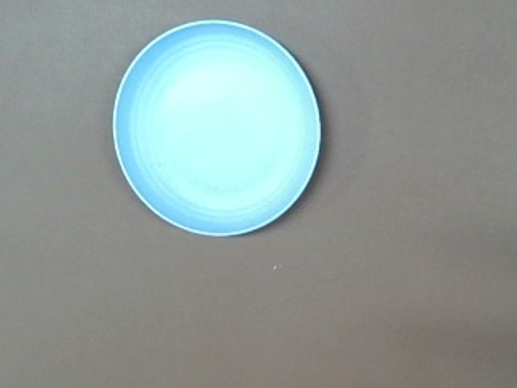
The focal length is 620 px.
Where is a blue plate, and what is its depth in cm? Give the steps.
Location: (217, 126)
Edge pixels: (217, 21), (217, 237)
Apparent span = 237 - 21 = 216 px
Actual span: about 20.2 cm
Distance = focal length * actual span / apparent span = 620 * 20.2 / 216 = 58.0 cm
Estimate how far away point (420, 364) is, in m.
0.647
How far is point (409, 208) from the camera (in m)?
0.613
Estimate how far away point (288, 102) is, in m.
0.589
